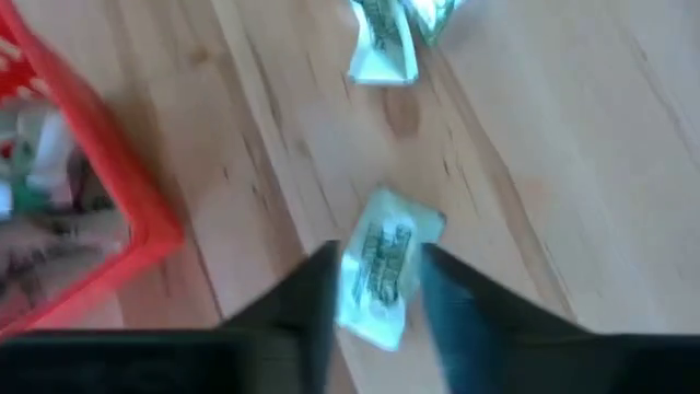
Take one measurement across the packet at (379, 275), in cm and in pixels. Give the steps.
Actual size ~ 5.6 cm
Opposite edges: (357, 334), (409, 200)
Apparent size = sqrt((409 - 357)**2 + (334 - 200)**2) = 144 px
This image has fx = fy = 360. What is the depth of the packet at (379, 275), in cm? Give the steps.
Distance = focal length * actual size / apparent size = 360 * 5.6 / 144 = 14.0 cm
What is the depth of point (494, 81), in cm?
17.1
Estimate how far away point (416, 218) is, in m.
0.141
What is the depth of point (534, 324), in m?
0.061
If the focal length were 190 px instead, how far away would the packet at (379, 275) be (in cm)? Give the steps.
Distance = focal length * actual size / apparent size = 190 * 5.6 / 144 = 7.4 cm
